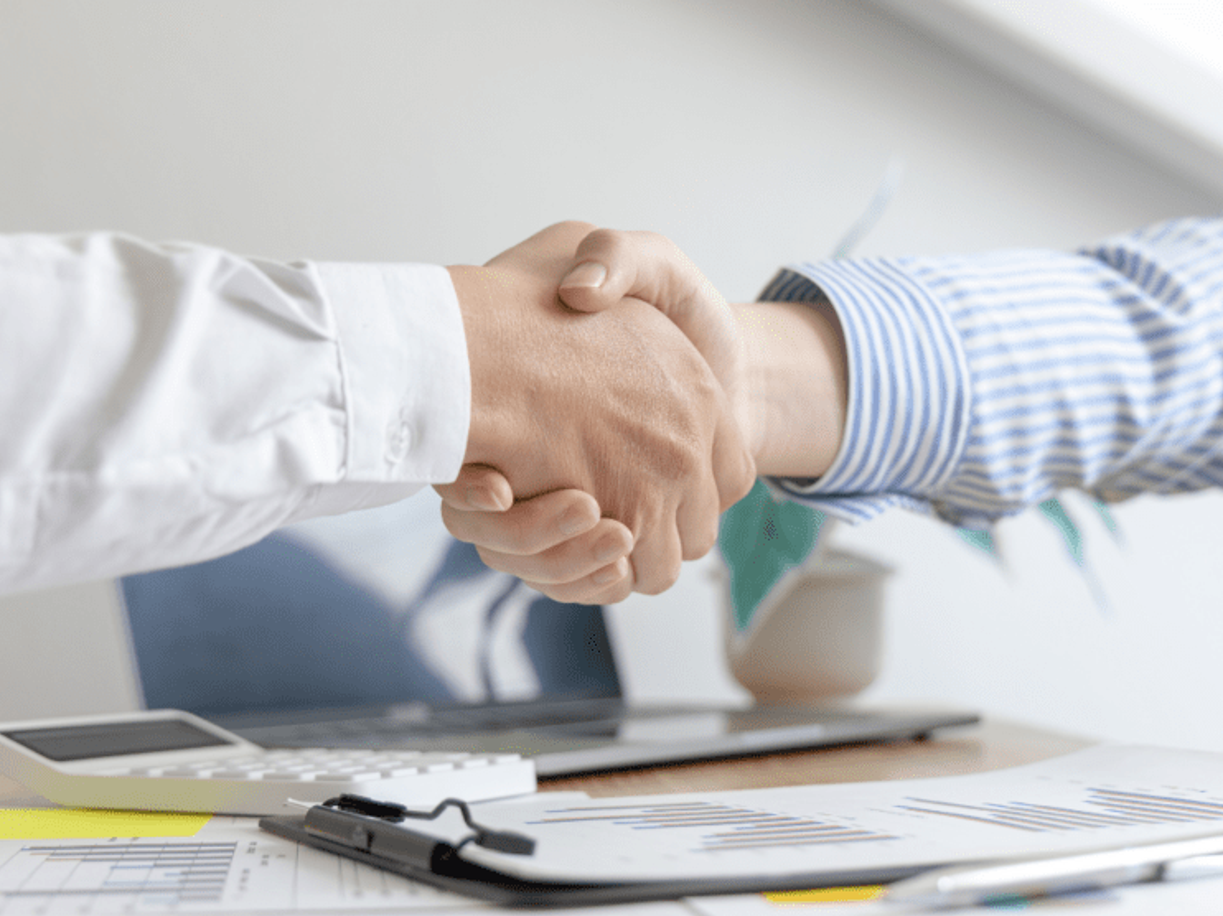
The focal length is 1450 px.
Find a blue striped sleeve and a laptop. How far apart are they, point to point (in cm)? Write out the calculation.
Blue striped sleeve: pixel (1128, 356), depth ~ 61.9 cm
Laptop: pixel (431, 654), depth ~ 76.8 cm
Gap across the image ~ 35.2 cm
Depth gap = 76.8 - 61.9 = 14.9 cm
Total distance = sqrt(gap across the image**2 + depth gap**2) = sqrt(35.2**2 + 14.9**2) = 38.2 cm
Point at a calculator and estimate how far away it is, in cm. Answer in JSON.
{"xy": [224, 765], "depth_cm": 49.1}
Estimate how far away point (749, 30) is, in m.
0.958
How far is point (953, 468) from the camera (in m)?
0.602
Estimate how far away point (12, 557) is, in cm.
39.3
